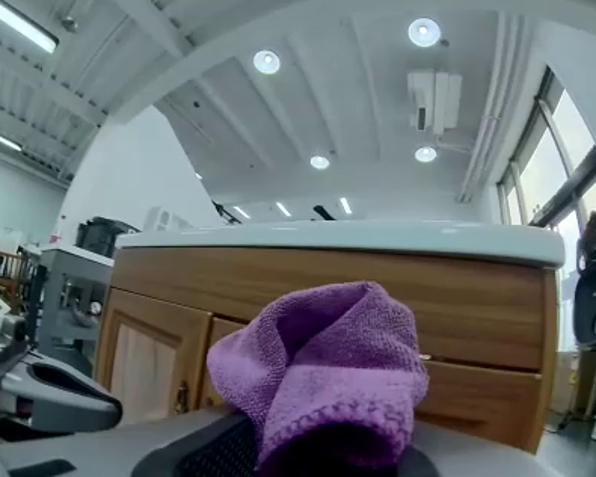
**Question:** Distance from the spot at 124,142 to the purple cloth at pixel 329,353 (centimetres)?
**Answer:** 405.8 centimetres

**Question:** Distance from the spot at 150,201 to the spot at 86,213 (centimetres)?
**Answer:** 118.5 centimetres

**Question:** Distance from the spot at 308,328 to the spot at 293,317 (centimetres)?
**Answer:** 0.8 centimetres

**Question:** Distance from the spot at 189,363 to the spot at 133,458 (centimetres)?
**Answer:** 19.6 centimetres

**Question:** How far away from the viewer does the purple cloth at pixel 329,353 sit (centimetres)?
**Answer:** 8.2 centimetres

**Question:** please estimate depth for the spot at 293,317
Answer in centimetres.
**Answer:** 9.6 centimetres

